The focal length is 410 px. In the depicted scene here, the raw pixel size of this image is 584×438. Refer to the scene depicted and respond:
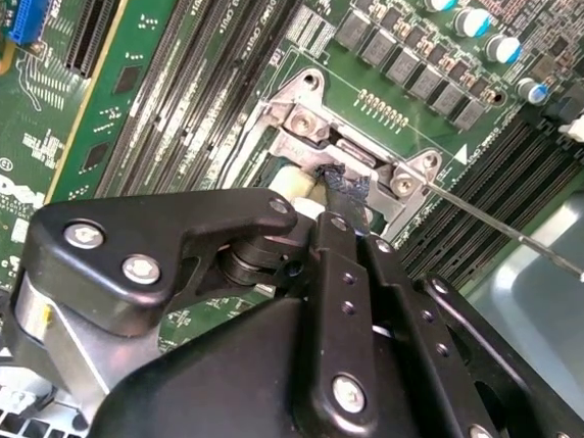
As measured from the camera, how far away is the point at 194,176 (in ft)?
0.518

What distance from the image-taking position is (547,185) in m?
0.160

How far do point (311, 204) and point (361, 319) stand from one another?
0.064 m

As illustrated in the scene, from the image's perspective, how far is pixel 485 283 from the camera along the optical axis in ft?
0.612

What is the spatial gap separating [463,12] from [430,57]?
16 mm

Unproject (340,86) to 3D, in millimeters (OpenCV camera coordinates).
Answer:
(17, -47, 143)

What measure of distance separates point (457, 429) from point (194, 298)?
6.5cm

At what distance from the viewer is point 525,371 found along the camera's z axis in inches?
3.83

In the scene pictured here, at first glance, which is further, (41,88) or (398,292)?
(41,88)

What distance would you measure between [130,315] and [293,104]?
0.327 ft

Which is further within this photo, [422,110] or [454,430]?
[422,110]

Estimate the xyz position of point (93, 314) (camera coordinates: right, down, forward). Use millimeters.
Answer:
(-33, 16, 68)

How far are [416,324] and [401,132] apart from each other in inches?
3.39

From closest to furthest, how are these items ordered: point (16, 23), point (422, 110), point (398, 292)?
1. point (398, 292)
2. point (16, 23)
3. point (422, 110)

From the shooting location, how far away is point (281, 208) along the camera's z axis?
0.378 feet

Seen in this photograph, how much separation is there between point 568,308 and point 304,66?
13.4 cm

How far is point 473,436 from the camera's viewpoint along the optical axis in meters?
0.063

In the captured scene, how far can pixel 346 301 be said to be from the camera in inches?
3.31

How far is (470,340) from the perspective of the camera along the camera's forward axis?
0.105m

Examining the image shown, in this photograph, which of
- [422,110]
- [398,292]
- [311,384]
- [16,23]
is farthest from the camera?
[422,110]

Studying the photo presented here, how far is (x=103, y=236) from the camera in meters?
0.073

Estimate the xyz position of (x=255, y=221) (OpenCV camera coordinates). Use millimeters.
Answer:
(-9, 1, 103)

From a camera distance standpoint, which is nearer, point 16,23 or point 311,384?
point 311,384
